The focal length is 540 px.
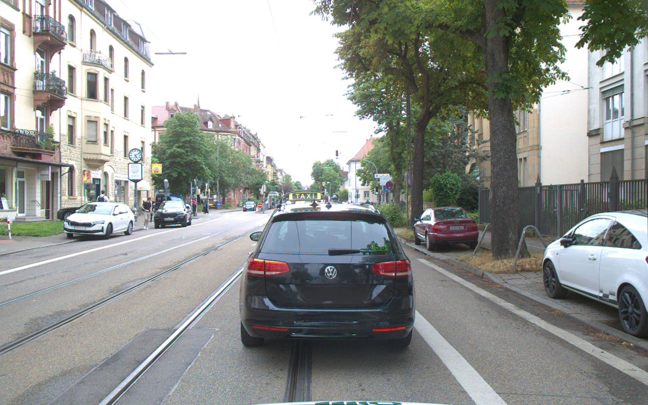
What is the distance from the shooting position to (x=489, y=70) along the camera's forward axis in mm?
13149

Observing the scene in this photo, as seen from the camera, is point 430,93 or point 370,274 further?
point 430,93

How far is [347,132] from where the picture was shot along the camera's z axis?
58.8 meters

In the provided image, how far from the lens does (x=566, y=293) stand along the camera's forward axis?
29.7ft

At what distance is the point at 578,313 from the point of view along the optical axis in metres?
7.97

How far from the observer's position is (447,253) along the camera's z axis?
1744cm

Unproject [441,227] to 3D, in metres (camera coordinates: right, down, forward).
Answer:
(3.71, 0.88, 17.98)

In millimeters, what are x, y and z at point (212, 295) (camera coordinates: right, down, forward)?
(-1905, 1503, 8900)

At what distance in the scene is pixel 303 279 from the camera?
4859 mm

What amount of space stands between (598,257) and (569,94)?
32.4 m

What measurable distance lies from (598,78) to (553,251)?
73.4 ft

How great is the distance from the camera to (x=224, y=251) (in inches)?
641

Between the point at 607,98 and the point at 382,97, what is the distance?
12355 millimetres

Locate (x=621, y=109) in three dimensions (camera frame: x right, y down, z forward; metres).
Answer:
(14.18, -4.16, 26.48)

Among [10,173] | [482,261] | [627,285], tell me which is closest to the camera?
[627,285]

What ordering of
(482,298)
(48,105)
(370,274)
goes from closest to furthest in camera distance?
(370,274) < (482,298) < (48,105)

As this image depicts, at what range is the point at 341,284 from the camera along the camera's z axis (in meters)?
4.86

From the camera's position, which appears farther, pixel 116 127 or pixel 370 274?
pixel 116 127

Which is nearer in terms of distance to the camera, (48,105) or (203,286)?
(203,286)

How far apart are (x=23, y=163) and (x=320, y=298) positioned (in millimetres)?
33133

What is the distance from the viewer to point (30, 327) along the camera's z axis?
660 centimetres

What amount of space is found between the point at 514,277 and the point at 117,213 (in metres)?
18.4

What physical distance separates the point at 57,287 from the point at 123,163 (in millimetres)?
42417
